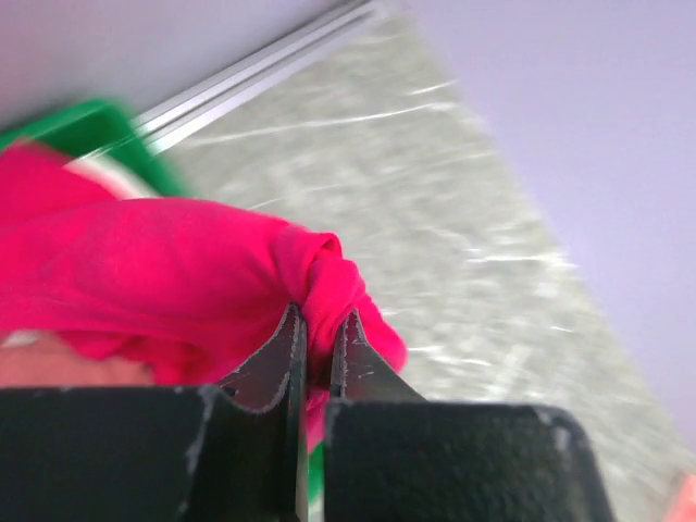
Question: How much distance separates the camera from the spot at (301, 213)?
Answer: Roughly 0.463 metres from the viewpoint.

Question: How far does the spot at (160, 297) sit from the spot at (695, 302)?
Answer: Somewhere around 0.670 metres.

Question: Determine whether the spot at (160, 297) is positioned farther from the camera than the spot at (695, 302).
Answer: No.

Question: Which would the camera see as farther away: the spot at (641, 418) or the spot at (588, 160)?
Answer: The spot at (641, 418), it's more distant.

